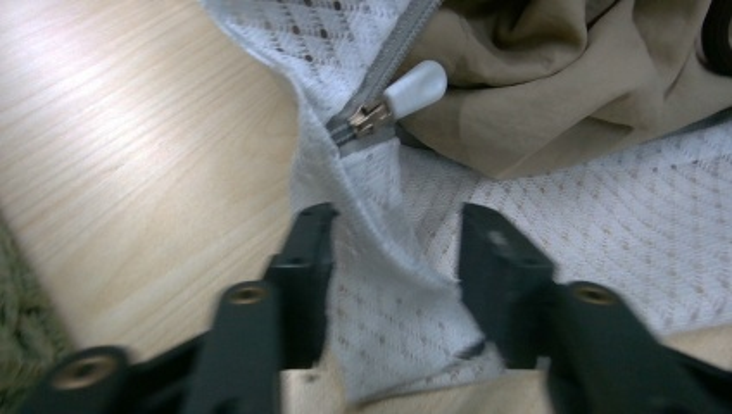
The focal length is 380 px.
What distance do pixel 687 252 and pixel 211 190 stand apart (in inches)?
6.46

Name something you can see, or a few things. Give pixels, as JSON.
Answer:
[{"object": "tan garment", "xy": [551, 78]}]

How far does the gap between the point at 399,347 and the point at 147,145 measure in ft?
0.43

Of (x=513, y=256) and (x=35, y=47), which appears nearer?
(x=513, y=256)

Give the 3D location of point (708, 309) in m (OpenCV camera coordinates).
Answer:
(0.099, 0.030, 0.108)

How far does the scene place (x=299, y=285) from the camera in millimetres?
71

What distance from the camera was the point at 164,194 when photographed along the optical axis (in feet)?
0.47

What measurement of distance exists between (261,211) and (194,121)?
0.196ft

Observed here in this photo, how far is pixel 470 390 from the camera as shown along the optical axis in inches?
4.02

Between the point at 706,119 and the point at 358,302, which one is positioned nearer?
the point at 358,302

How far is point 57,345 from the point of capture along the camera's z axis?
0.10 meters

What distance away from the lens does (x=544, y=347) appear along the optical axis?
0.07 metres

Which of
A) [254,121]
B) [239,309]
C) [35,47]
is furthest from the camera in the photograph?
[35,47]

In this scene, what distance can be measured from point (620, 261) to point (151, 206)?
165mm

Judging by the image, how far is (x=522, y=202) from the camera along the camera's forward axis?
122mm

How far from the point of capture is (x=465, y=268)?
0.09m

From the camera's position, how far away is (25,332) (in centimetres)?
9.7

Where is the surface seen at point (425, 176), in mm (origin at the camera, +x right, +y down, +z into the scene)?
(20, -10, 124)
